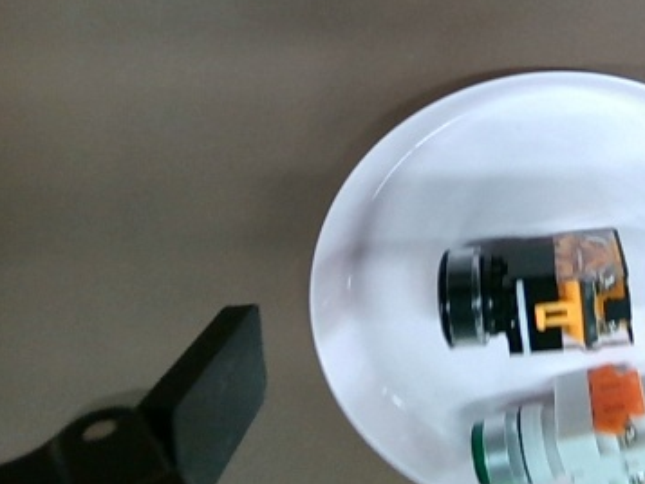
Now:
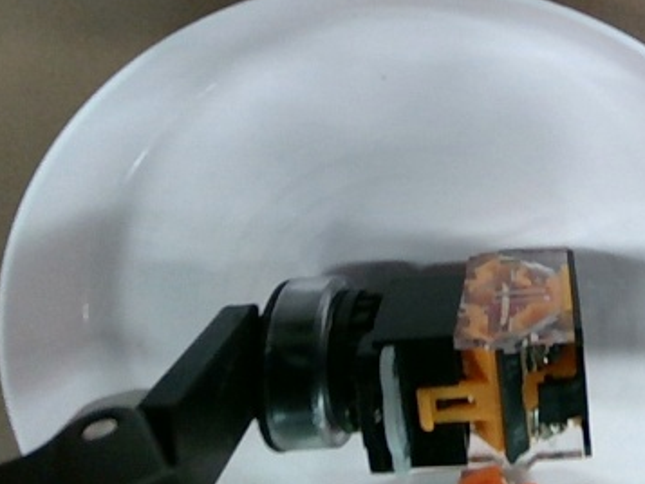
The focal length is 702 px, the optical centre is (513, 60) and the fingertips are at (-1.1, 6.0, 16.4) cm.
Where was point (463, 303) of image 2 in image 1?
[556, 258]
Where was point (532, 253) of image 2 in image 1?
[591, 231]
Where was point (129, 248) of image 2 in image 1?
[370, 244]
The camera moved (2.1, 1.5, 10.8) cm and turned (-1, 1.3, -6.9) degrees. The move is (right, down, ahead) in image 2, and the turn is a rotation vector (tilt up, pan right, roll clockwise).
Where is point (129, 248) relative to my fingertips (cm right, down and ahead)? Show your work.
Same point in image 1: (370, 244)
Lens distortion: small
Corrected for the turn = (370, 244) rotated by (1, -1.3, 6.9) degrees = (334, 212)
Shift in x = 334 - 129 = 205 px
Pixels from centre = 334 - 513 = -179 px
Depth = (focal length × move right - pixels from centre × move ahead) / shift = (702 × 2.1 - (-179) × 10.8) / 205 = (1474.2 - (-1933.2)) / 205 = 3407.4 / 205 = 16.6 cm
Right of the camera = (x - centre x) × depth / focal length = (129 - 513) × 16.6 / 702 = -9.1 cm
Down from the camera = (y - centre y) × depth / focal length = (248 - 60) × 16.6 / 702 = 4.4 cm
From the fingertips = (right, down, depth) - fingertips = (-9.1, 4.4, 16.6) - (-1.1, 6.0, 16.4) = (-8.0, -1.6, 0.2) cm
Between the fingers? no
